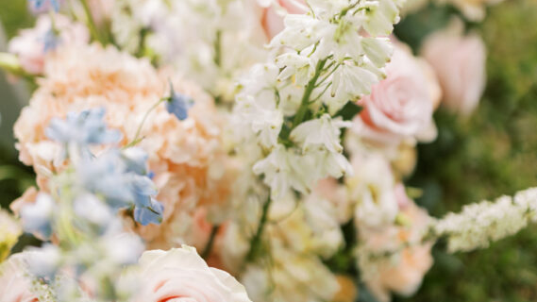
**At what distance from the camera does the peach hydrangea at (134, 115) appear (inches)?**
Estimated at 27.4 inches.

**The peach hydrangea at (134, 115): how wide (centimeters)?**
My estimate is 13.4 centimeters.

